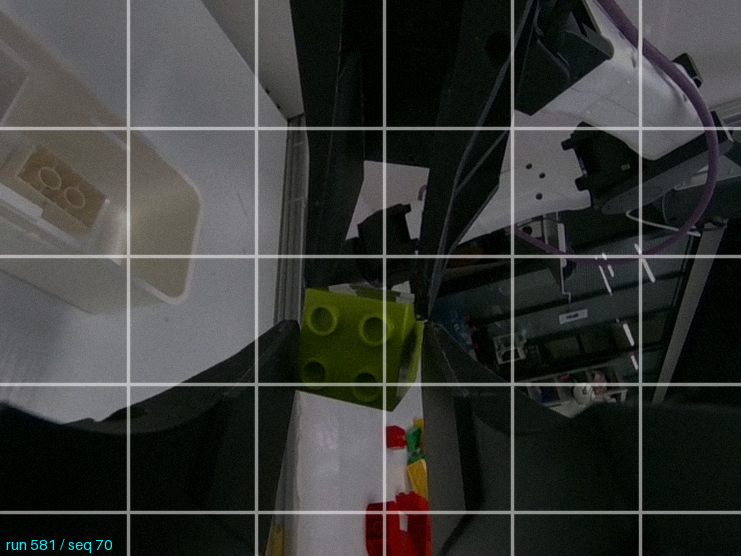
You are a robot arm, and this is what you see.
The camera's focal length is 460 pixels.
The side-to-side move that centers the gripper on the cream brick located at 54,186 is 18 centimeters to the left.
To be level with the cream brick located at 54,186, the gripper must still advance 12 centimeters.
